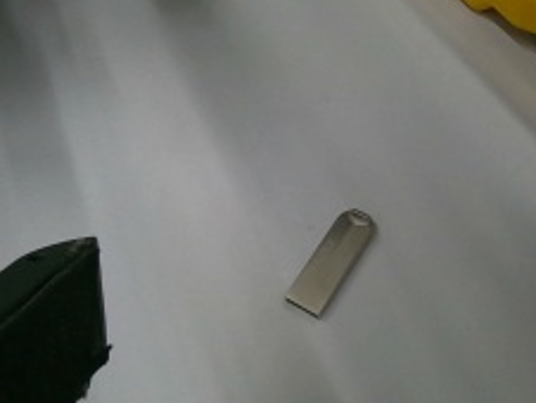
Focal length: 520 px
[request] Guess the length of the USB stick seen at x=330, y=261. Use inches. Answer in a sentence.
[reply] The object referred to as the USB stick seen at x=330, y=261 is roughly 1.5 in long.
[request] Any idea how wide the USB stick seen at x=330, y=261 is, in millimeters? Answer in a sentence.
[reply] The width of the USB stick seen at x=330, y=261 is 12 mm.
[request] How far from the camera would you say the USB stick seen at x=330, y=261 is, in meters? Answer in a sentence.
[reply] The USB stick seen at x=330, y=261 lies at roughly 0.166 m from the camera.
